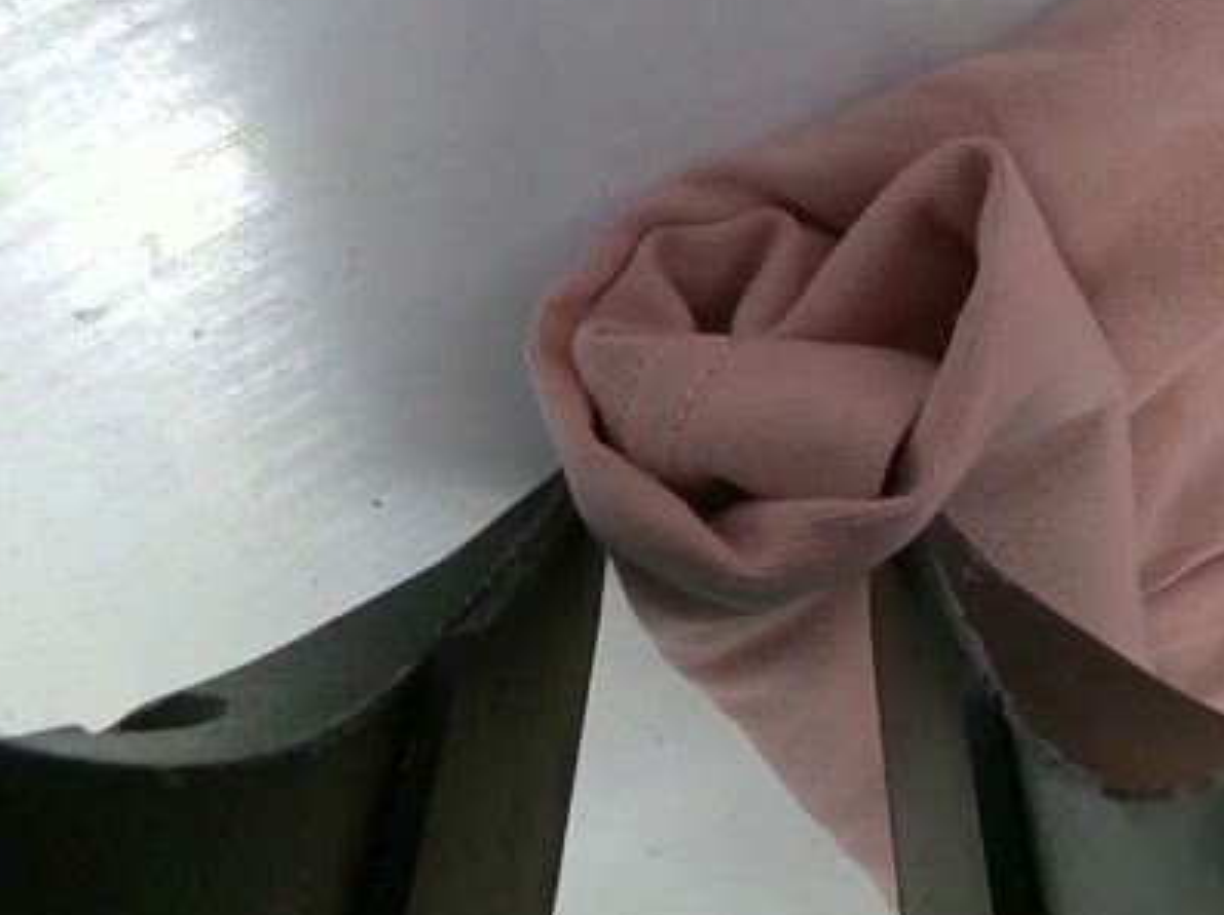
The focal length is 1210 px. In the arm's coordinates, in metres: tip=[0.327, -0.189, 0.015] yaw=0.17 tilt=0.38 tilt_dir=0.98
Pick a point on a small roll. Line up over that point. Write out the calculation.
Small roll: pixel (772, 361)
Spot straight below the gripper: (733, 496)
Gap right in the picture ~ 0.003 m
Gap up in the picture ~ 0.027 m
Picture right, in the arm's axes = (cos(yaw), sin(yaw)) = (cos(0.17), sin(0.17)) = (0.986, 0.169)
Picture up, in the arm's axes = (-sin(yaw), cos(yaw)) = (-0.169, 0.986)
Move = gap right * picture right + gap up * picture up = 0.003 * (0.986, 0.169) + 0.027 * (-0.169, 0.986) = (-0.002, 0.027) m
Goal = tip + move = (0.327, -0.189) + (-0.002, 0.027) = (0.325, -0.162) m
Distance to move = sqrt((-0.002)**2 + 0.027**2) = 0.027 m
Already lined up (within 0.02 m)? 0.027 >= 0.02, so no
